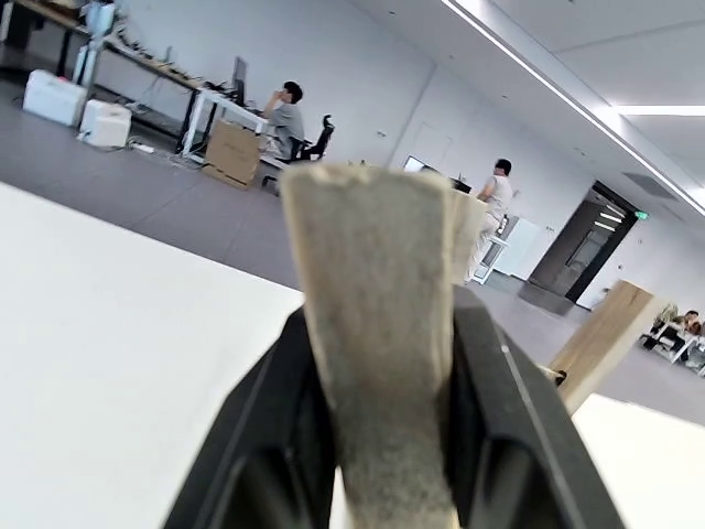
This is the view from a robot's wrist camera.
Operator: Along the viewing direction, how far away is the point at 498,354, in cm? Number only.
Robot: 6.1
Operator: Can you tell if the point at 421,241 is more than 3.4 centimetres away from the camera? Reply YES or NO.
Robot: YES
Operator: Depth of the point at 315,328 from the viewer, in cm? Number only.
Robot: 6.0
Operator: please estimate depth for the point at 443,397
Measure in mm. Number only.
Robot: 62
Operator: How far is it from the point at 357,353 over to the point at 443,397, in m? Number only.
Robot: 0.018
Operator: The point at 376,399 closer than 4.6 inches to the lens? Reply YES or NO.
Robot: YES
